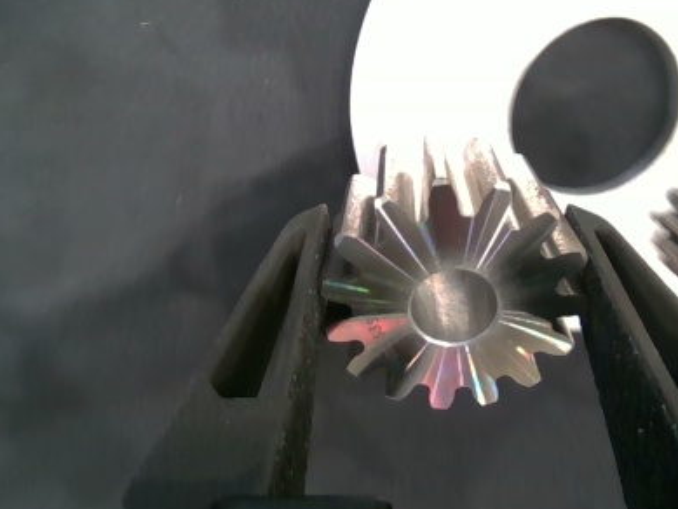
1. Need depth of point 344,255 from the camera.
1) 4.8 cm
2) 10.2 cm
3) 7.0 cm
2) 10.2 cm
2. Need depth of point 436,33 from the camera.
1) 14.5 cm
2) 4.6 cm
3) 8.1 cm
1) 14.5 cm
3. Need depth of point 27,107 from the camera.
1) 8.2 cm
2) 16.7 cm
2) 16.7 cm
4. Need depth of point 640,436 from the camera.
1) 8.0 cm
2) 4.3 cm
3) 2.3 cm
1) 8.0 cm
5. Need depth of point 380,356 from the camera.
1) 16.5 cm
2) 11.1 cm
2) 11.1 cm
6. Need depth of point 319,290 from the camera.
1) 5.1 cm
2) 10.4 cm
2) 10.4 cm
